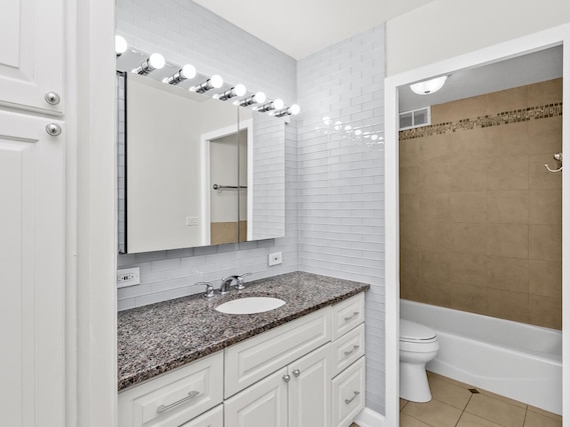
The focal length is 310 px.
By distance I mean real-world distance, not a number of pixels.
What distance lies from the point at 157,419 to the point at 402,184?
3.18 m

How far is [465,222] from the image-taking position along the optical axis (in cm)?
306

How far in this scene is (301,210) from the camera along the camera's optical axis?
2389mm

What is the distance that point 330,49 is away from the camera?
7.18 ft

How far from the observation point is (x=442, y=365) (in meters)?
2.62

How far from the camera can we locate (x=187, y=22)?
1.69 metres

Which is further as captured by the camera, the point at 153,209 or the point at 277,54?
the point at 277,54

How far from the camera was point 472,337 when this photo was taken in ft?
9.52

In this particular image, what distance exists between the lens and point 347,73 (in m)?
2.11

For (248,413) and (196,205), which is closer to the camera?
(248,413)

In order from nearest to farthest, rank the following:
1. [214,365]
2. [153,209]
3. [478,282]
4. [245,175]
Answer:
[214,365]
[153,209]
[245,175]
[478,282]

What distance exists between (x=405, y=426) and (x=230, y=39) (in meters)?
2.64

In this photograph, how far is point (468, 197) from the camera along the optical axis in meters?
3.04

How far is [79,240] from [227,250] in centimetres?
124

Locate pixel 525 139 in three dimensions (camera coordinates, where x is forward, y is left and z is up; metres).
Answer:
(2.71, -2.04, 0.63)

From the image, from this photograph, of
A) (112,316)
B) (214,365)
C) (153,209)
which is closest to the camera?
(112,316)

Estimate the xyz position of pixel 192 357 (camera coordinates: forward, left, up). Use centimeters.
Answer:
(104, 31, -48)

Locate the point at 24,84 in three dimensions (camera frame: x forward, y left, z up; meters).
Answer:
(0.64, 0.53, 0.27)

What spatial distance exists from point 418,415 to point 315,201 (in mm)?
1585

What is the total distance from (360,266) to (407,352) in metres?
0.78

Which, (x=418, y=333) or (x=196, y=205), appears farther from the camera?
(x=418, y=333)

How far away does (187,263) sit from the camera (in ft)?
5.62

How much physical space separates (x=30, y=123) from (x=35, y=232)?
0.23m
